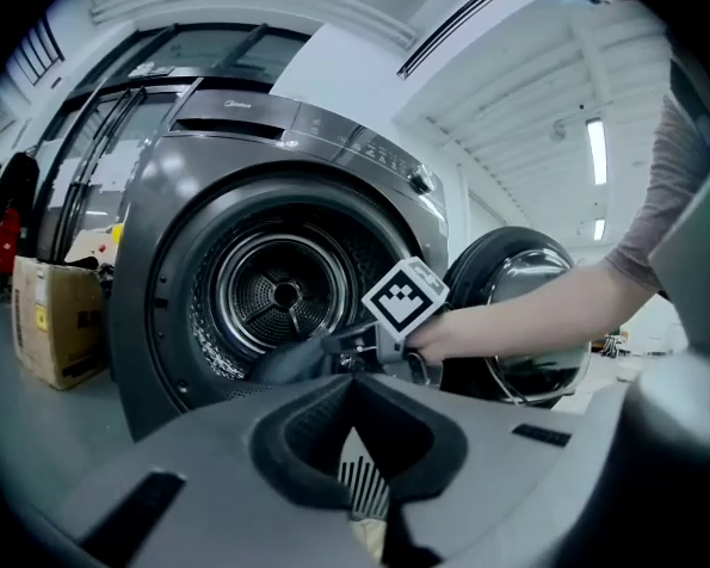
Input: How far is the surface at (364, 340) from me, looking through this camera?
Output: 0.223 m.
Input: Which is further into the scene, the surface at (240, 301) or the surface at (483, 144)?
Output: The surface at (483, 144).
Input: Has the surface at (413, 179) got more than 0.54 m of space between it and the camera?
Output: Nope.
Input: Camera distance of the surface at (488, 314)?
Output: 0.190 m.
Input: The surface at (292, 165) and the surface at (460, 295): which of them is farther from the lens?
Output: The surface at (460, 295).
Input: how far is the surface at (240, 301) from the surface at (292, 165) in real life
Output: 0.560 m.
